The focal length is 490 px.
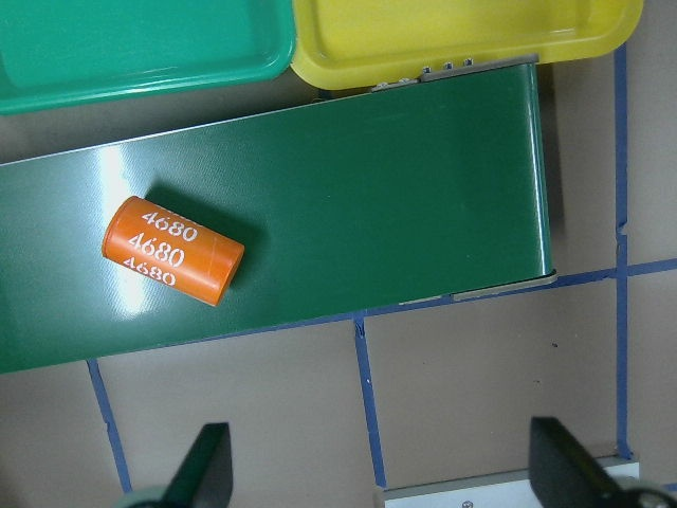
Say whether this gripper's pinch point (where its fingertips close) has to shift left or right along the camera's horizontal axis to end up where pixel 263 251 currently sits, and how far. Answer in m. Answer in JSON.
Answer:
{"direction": "left", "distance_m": 0.067}

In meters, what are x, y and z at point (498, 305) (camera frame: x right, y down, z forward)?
(0.142, 0.046, 0.442)

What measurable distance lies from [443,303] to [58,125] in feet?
1.164

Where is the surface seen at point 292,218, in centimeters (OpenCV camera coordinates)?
(-3.4, -2.5, 34.8)

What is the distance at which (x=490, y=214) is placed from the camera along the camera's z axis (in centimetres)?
34.8

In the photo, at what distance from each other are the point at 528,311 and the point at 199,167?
30.8 cm

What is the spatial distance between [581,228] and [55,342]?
0.434 meters

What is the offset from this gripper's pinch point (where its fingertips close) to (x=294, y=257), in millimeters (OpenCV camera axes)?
(-45, -55, 194)

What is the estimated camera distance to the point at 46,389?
453 mm

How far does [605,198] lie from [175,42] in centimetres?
37.4

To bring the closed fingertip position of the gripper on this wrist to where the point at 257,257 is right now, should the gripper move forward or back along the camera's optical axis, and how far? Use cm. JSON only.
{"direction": "forward", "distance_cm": 19.4}

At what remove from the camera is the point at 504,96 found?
12.99 inches

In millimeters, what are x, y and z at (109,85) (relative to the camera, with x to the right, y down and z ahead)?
(-173, -127, 368)

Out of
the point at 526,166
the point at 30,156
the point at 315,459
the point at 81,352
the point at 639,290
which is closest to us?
the point at 526,166

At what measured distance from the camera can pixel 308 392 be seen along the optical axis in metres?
0.460

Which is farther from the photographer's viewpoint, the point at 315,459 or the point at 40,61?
the point at 315,459

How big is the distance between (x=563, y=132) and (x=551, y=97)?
0.030m

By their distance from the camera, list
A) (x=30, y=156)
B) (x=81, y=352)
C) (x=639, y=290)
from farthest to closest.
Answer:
1. (x=639, y=290)
2. (x=30, y=156)
3. (x=81, y=352)

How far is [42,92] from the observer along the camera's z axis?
0.371 m

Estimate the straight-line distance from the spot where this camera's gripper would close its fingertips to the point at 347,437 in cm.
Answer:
33.5

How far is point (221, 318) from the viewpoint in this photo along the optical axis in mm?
365

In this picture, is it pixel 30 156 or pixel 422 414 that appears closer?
pixel 30 156

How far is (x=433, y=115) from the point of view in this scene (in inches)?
13.07

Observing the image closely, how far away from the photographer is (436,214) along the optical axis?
0.348 m

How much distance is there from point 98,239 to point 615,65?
1.373 ft

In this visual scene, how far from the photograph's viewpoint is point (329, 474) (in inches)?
19.04
